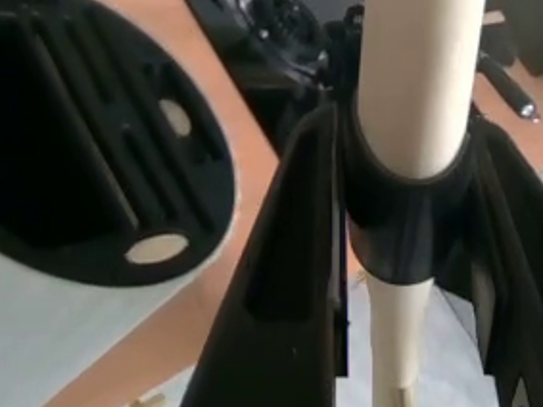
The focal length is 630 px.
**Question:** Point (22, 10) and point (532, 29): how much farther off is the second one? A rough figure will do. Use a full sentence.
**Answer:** From the viewpoint, point (532, 29) is farther than point (22, 10) by approximately 1293 mm.

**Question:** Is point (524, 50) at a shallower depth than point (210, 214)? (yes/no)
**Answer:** No.

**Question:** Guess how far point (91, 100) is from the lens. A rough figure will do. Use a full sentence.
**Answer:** Relative to the camera, point (91, 100) sits at a depth of 240 mm.

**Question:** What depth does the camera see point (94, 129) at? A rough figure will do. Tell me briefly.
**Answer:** Point (94, 129) is at a depth of 236 mm.

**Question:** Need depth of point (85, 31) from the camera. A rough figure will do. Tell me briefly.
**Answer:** The range from the camera to point (85, 31) is 258 mm.

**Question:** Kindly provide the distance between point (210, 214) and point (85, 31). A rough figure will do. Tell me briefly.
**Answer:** The Euclidean distance from point (210, 214) to point (85, 31) measures 90 mm.

